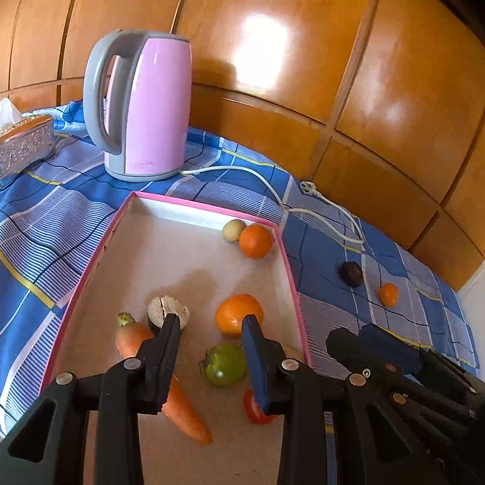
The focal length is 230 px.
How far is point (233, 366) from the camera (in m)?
0.149
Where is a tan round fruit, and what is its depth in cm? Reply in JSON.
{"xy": [231, 231], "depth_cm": 27.2}
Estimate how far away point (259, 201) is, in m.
0.350
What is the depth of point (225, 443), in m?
0.127
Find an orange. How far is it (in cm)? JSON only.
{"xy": [231, 313], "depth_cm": 17.3}
